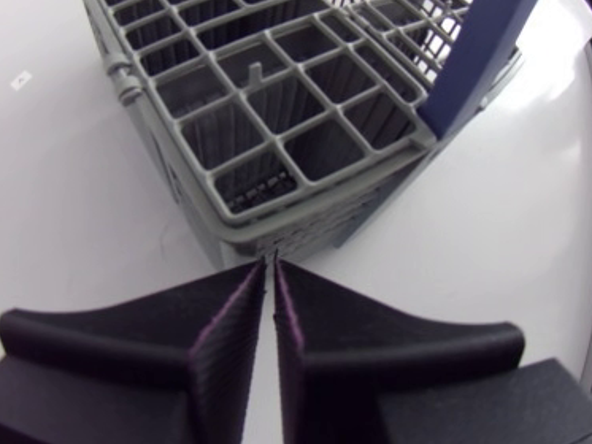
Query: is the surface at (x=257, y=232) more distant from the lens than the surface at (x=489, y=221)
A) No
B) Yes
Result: A
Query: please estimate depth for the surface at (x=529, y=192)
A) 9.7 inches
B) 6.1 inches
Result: A
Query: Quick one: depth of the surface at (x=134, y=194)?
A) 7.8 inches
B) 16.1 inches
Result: A
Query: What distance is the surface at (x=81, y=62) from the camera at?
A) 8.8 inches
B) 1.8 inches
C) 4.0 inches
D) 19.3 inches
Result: A
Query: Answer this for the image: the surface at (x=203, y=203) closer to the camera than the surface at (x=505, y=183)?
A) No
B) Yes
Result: B
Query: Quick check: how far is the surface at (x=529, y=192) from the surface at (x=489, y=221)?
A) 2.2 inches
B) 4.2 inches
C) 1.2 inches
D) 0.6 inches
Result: A
